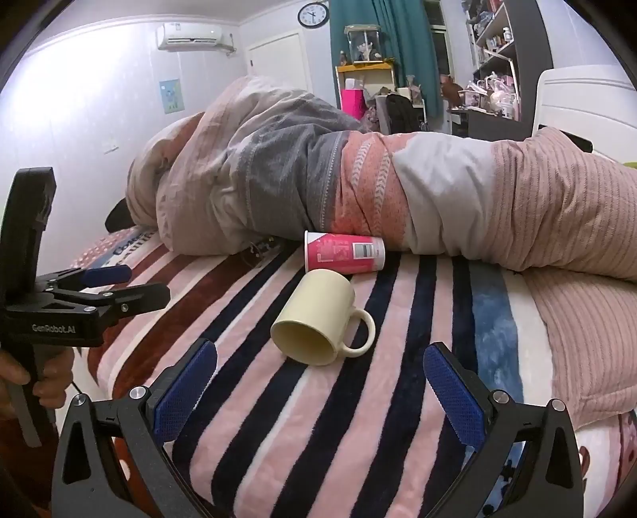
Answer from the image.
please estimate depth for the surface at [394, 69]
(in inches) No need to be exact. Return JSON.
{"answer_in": 76}
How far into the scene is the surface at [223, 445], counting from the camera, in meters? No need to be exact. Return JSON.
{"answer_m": 0.20}
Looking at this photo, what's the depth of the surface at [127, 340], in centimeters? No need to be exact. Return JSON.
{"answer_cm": 33}
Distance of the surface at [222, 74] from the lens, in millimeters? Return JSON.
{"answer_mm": 2306}
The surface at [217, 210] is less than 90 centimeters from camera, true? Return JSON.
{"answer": true}
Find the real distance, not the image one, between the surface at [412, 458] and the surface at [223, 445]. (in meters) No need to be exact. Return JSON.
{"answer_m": 0.19}
